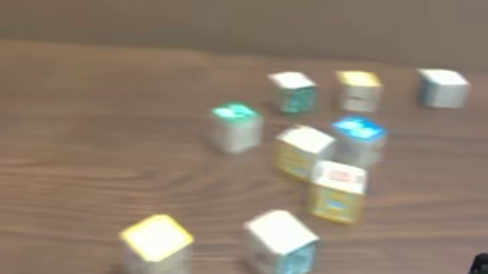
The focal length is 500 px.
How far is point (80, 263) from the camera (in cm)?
31.9
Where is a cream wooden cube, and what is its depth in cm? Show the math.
Location: (307, 143)
Endpoints: (290, 175), (313, 129)
Span in the image = √((313 - 290)² + (175 - 129)²) = 51 px
True span ≈ 4.1 cm
Distance = focal length · true span / span in the image = 500 · 4.1 / 51 = 40.2 cm
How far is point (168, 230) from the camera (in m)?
0.30
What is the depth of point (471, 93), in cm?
54.2
